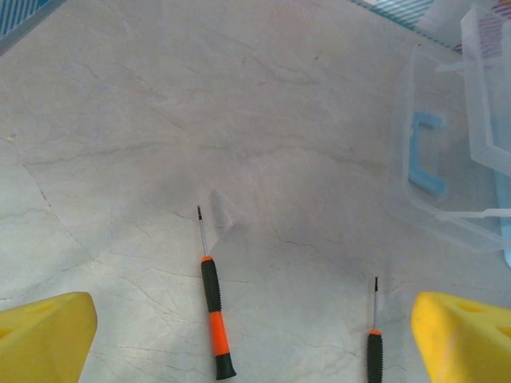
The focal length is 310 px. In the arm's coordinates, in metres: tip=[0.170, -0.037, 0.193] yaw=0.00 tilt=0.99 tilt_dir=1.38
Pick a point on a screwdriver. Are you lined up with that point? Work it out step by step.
Screwdriver: pixel (226, 371)
Where the gripper would land if lowered vertically: (188, 344)
Gap right in the picture ≈ 0.028 m
Gap up in the picture ≈ -0.019 m
Picture right, in the arm's axes = (cos(yaw), sin(yaw)) = (cos(0.00), sin(0.00)) = (1.000, 0.000)
Picture up, in the arm's axes = (-sin(yaw), cos(yaw)) = (0.000, 1.000)
Move = gap right × picture right + gap up × picture up = 0.028 × (1.000, 0.000) + (-0.019) × (0.000, 1.000) = (0.028, -0.019) m
New position = tip + move = (0.170, -0.037) + (0.028, -0.019) = (0.198, -0.056) m
Length of the move = √(0.028² + (-0.019)²) = 0.034 m
Lined up (within 0.02 m)? 0.034 ≥ 0.02, so no
